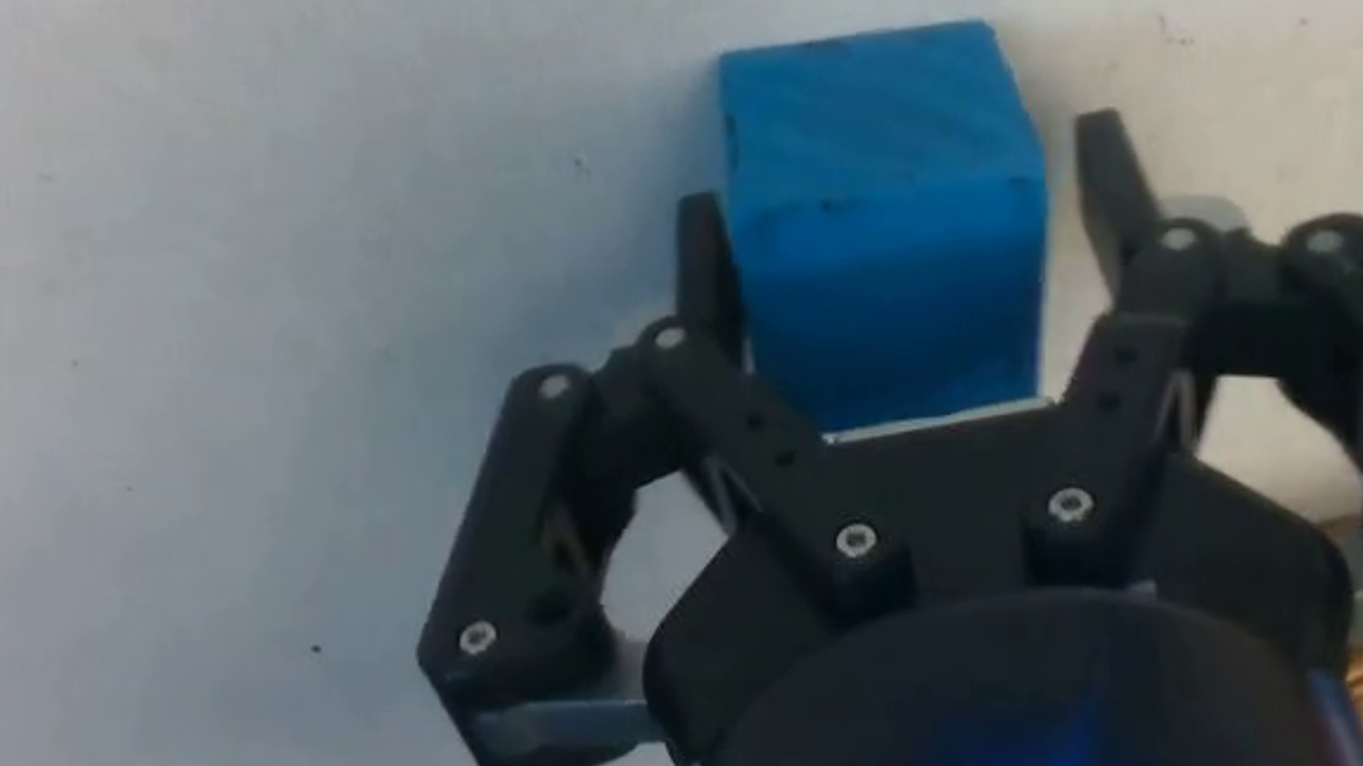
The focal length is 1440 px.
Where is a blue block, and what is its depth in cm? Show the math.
Position in the image: (880, 212)
Edges: (734, 248), (1047, 207)
Span in the image = √((1047 − 734)² + (248 − 207)²) = 316 px
True span ≈ 4.8 cm
Distance = focal length × true span ÷ span in the image = 1440 × 4.8 ÷ 316 = 21.9 cm
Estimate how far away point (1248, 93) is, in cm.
26.7
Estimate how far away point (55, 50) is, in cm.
25.2
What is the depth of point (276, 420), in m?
0.310
